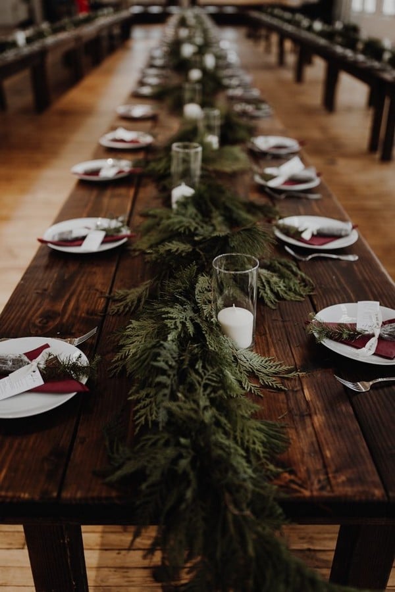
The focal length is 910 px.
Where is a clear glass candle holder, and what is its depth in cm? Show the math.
Pixel: (236, 296)
Opposite edges: (232, 252), (240, 347)
Span in the image = √((240 - 232)² + (347 - 252)²) = 95 px
Actual span ≈ 21.0 cm
Distance from the camera = focal length × actual span / span in the image = 910 × 21.0 / 95 = 201.2 cm
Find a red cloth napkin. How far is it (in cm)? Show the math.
Pixel: (80, 241)
Opposite edges: (39, 242), (134, 235)
Span in the image = √((134 - 39)² + (242 - 235)²) = 95 px
Actual span ≈ 26.3 cm
Distance from the camera = focal length × actual span / span in the image = 910 × 26.3 / 95 = 251.9 cm
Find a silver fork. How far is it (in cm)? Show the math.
Pixel: (320, 255)
Opposite edges: (285, 249), (357, 258)
Span in the image = √((357 - 285)² + (258 - 249)²) = 73 px
Actual span ≈ 19.7 cm
Distance from the camera = focal length × actual span / span in the image = 910 × 19.7 / 73 = 245.6 cm
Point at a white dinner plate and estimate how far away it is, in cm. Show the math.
Pixel: (80, 225)
Opposite edges: (44, 233), (128, 231)
Span in the image = √((128 - 44)² + (233 - 231)²) = 84 px
Actual span ≈ 24.3 cm
Distance from the camera = focal length × actual span / span in the image = 910 × 24.3 / 84 = 263.2 cm
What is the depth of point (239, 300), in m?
2.013
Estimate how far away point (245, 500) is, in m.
1.630
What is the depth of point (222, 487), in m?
1.635
